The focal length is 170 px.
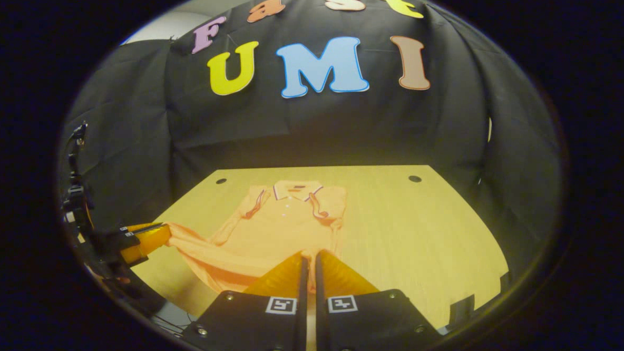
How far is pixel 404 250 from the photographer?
0.285m

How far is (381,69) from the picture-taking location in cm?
47.7

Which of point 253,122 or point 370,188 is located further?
point 253,122

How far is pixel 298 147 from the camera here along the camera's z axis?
0.726 meters

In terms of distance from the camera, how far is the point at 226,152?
2.566 feet

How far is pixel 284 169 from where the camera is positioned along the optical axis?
75.2 cm

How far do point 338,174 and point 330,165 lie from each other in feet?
0.351

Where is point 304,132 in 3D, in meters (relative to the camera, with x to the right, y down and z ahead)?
(-0.031, -0.204, 0.685)

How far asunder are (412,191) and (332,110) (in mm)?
452

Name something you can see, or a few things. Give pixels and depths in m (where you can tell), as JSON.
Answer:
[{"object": "dark bracket", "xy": [461, 305]}, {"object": "shirt", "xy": [282, 223], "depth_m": 0.407}, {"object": "table", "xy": [419, 234], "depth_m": 0.315}]

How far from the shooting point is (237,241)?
1.138ft

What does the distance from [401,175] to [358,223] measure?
342 millimetres

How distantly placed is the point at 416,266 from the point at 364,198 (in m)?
0.281

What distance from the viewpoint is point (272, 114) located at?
66.5 centimetres

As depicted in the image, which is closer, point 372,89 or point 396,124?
point 372,89

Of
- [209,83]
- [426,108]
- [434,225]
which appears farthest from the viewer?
[209,83]

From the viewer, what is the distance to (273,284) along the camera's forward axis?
0.076 meters

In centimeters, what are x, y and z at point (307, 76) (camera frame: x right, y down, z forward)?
(-1.6, -44.8, 56.0)
